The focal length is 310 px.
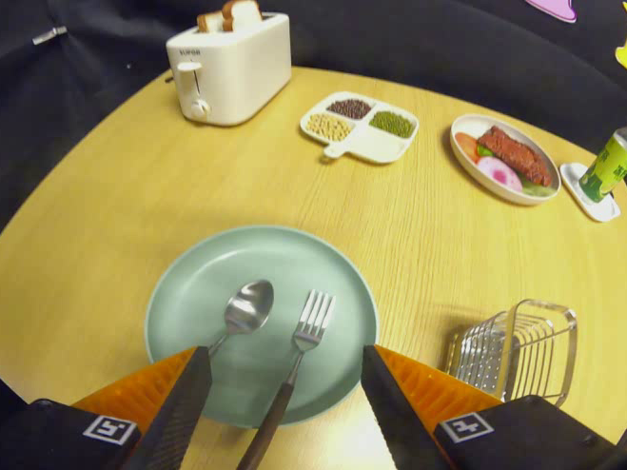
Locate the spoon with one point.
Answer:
(244, 311)

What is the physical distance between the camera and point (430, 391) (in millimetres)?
97

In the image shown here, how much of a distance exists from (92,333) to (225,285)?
15.1 cm

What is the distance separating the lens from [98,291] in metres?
0.263

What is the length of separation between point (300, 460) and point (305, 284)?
0.180m

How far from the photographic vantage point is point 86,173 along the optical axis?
367 mm

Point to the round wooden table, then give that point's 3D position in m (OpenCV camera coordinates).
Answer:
(130, 192), at (-0.233, -0.063, 0.348)

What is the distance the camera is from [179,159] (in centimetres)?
39.0

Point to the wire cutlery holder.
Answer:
(516,349)

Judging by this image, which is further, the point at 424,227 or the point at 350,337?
the point at 424,227

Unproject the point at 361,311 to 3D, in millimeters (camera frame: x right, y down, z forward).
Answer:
(42, 76, 262)

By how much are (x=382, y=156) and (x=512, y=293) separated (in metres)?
0.255

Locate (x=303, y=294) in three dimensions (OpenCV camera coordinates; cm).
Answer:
(-0.9, 6.1, 27.4)

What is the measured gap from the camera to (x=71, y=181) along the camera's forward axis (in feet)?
1.168

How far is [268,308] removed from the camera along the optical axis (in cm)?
26.3

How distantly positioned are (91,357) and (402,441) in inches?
11.18

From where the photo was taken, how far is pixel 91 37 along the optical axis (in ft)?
1.680

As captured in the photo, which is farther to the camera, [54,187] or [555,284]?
[54,187]

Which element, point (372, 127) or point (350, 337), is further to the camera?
point (372, 127)

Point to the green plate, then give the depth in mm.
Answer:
[187, 297], 259 mm

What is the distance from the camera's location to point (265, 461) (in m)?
0.182

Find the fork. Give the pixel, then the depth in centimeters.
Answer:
(291, 373), 22.4 centimeters
